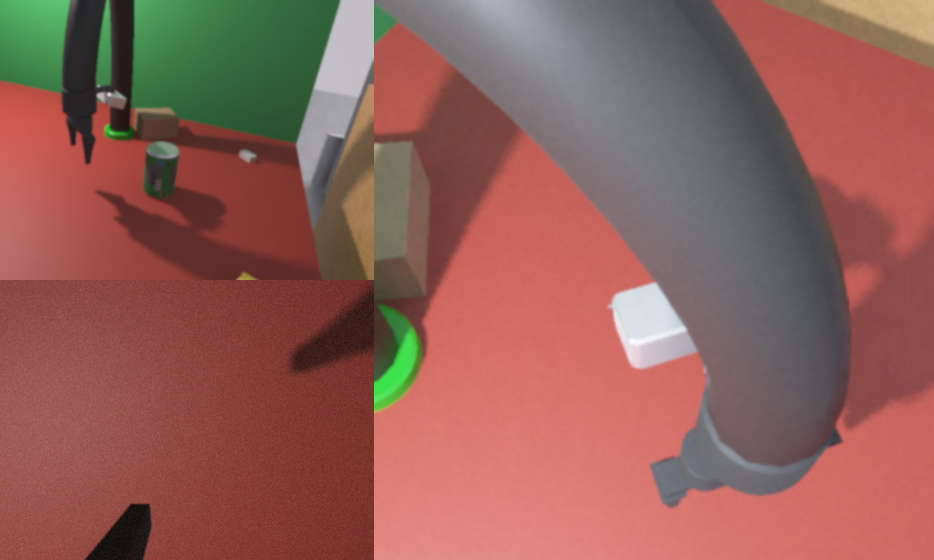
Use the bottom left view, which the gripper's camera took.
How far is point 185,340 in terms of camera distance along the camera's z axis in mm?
189

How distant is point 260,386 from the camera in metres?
0.19

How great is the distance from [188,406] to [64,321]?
0.08m

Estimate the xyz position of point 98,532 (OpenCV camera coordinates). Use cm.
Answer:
(-5.3, 6.8, 23.3)

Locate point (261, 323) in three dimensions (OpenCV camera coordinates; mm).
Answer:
(38, -49, 182)

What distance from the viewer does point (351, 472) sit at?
0.20 metres

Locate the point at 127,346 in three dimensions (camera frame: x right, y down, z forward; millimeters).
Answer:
(-30, -38, 193)

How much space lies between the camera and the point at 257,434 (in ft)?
0.66

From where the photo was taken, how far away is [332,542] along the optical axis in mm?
220

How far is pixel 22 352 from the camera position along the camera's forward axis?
20.0 centimetres

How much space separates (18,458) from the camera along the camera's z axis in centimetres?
22.1

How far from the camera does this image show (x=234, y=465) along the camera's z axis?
0.687 feet

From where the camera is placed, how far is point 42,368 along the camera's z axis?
20.2cm
